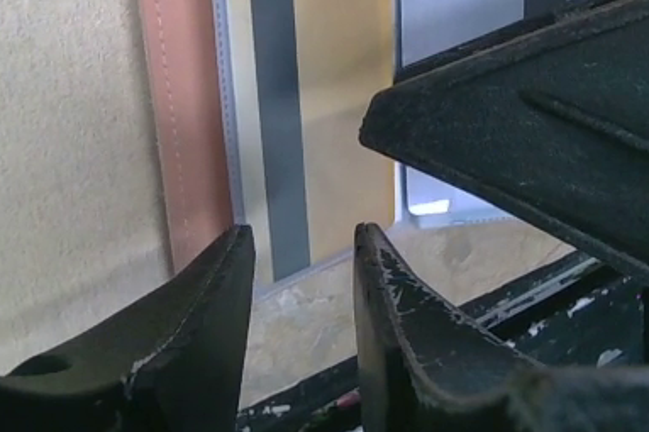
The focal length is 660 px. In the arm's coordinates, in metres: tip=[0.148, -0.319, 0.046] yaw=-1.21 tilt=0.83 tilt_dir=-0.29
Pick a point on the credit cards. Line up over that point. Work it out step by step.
Credit cards: at (332, 105)
Where the gripper would land: (250, 207)
Error right in the picture: about 0.024 m
Error up in the picture: about 0.024 m
Picture right, in the arm's axes = (cos(yaw), sin(yaw)) = (cos(-1.21), sin(-1.21)) = (0.353, -0.936)
Picture up, in the arm's axes = (-sin(yaw), cos(yaw)) = (0.936, 0.353)
Move = error right * picture right + error up * picture up = 0.024 * (0.353, -0.936) + 0.024 * (0.936, 0.353) = (0.031, -0.014) m
New position = tip + move = (0.148, -0.319) + (0.031, -0.014) = (0.179, -0.333) m
Length of the move = sqrt(0.031^2 + (-0.014)^2) = 0.034 m
Lined up before moving (within 0.02 m)? 0.034 >= 0.02, so no
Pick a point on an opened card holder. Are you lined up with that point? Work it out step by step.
Opened card holder: at (188, 105)
Where the gripper would land: (250, 207)
Error right in the picture: about -0.014 m
Error up in the picture: about 0.026 m
Picture right, in the arm's axes = (cos(yaw), sin(yaw)) = (cos(-1.21), sin(-1.21)) = (0.353, -0.936)
Picture up, in the arm's axes = (-sin(yaw), cos(yaw)) = (0.936, 0.353)
Move = error right * picture right + error up * picture up = -0.014 * (0.353, -0.936) + 0.026 * (0.936, 0.353) = (0.019, 0.022) m
New position = tip + move = (0.148, -0.319) + (0.019, 0.022) = (0.167, -0.297) m
Length of the move = sqrt(0.019^2 + 0.022^2) = 0.029 m
Lined up (within 0.02 m)? 0.029 >= 0.02, so no
